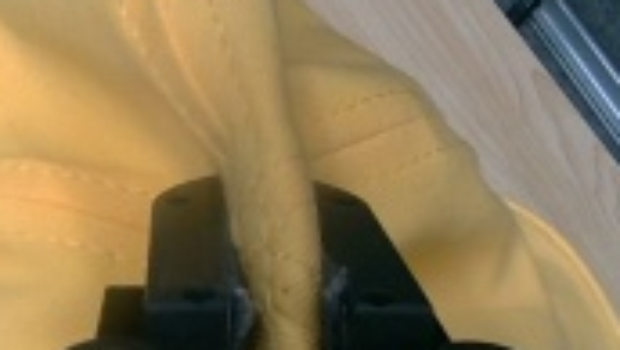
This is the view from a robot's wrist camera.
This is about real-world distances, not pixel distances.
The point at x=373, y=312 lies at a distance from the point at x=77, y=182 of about 6.6cm.
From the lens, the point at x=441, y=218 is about 15.8cm away.
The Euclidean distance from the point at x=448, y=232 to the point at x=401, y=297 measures 8.0cm.
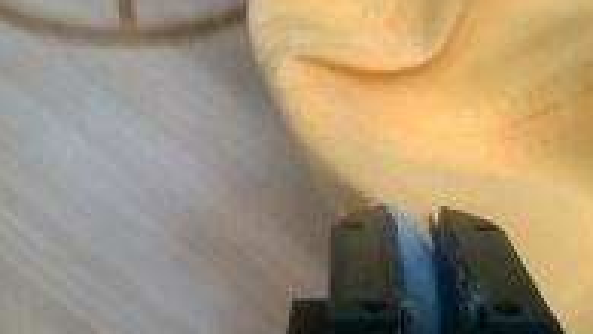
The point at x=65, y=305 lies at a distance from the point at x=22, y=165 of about 5.1cm.
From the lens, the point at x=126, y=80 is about 24.2cm away.
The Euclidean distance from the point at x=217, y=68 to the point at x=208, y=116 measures 2.4cm.
